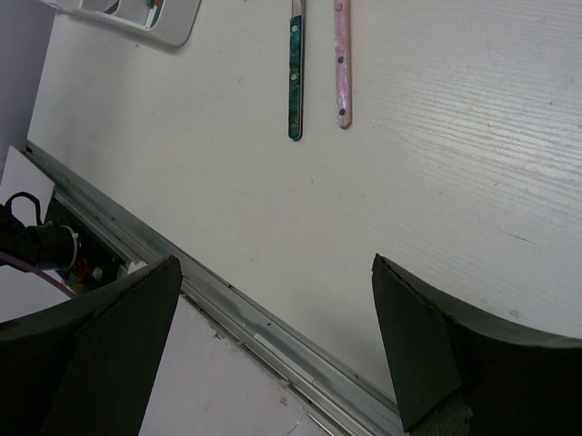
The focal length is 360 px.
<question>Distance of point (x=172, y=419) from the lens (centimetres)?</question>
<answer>about 41.2 centimetres</answer>
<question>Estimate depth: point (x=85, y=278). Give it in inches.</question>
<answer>about 19.8 inches</answer>
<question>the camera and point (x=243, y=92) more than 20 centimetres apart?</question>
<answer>yep</answer>
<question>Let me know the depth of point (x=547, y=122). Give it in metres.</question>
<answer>about 0.237 metres</answer>
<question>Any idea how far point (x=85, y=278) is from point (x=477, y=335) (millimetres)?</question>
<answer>about 546 millimetres</answer>
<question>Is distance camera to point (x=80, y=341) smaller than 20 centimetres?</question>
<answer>yep</answer>
